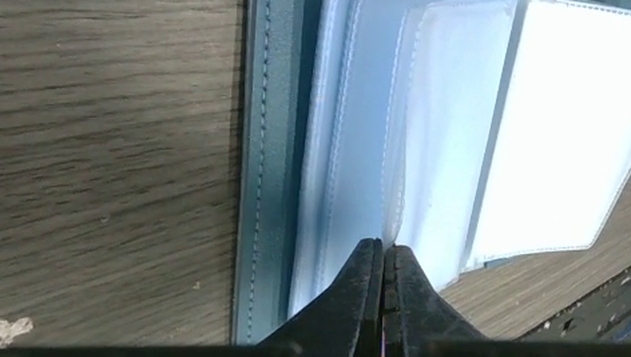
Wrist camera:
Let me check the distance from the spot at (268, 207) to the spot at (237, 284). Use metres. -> Best guess: 0.022 m.
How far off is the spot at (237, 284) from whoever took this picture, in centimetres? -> The camera is 14.8 cm from the spot at (237, 284).
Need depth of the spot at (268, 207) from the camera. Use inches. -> I'd say 5.6 in.
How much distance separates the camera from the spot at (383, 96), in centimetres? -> 13.6 cm.
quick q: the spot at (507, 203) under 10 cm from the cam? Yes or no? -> no
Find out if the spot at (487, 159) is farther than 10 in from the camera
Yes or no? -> no
